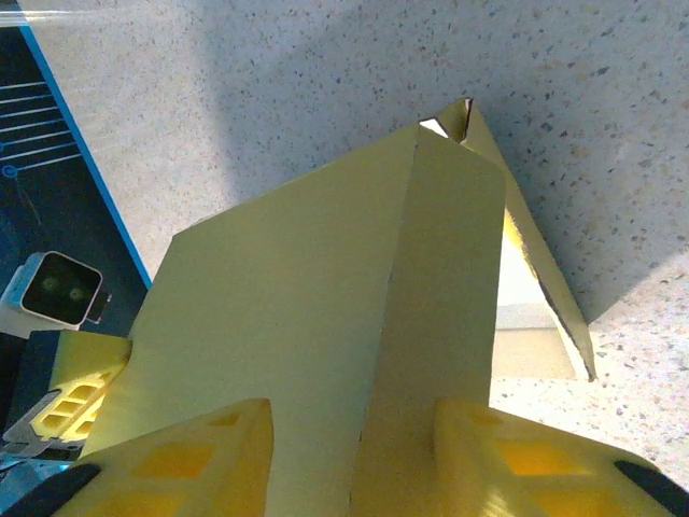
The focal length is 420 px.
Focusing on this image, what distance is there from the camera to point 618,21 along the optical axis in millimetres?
150

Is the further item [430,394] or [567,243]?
[567,243]

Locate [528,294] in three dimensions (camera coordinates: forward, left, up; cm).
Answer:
(21.9, -9.5, -1.7)

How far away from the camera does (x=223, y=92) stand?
325mm

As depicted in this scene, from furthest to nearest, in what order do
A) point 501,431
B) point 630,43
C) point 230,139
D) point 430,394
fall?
point 230,139, point 630,43, point 430,394, point 501,431

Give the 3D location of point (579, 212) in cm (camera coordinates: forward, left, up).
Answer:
(18.6, -10.4, 2.2)

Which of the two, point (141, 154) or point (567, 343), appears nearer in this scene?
point (567, 343)

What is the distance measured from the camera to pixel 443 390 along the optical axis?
0.096 meters

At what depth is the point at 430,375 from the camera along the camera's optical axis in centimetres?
9.6

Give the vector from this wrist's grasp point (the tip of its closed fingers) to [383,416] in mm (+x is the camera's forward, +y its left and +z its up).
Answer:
(-5, -7, 2)

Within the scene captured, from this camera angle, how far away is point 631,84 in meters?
0.154

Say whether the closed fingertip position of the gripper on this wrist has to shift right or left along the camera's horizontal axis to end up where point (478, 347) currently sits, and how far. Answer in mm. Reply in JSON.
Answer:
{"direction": "right", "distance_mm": 32}

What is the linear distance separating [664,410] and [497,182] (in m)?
0.157

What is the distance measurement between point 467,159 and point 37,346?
9.62 inches

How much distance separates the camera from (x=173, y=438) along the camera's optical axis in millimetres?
72

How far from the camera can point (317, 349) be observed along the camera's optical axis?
109mm

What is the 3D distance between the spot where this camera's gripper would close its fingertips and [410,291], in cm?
3.2

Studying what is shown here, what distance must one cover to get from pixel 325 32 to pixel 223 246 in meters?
0.139

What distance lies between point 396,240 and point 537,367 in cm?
17.4

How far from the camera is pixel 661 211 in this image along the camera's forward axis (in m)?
0.165

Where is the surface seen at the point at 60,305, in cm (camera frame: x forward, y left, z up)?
(28.1, 19.2, -2.9)

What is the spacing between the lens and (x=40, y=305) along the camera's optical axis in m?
0.271

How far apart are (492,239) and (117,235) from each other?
70.9 cm

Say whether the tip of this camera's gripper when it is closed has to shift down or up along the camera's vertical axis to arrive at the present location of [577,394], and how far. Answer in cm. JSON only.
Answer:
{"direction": "down", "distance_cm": 3.6}

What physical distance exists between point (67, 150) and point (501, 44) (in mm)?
685

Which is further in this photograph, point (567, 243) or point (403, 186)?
point (567, 243)

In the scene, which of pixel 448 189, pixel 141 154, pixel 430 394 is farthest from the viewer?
pixel 141 154
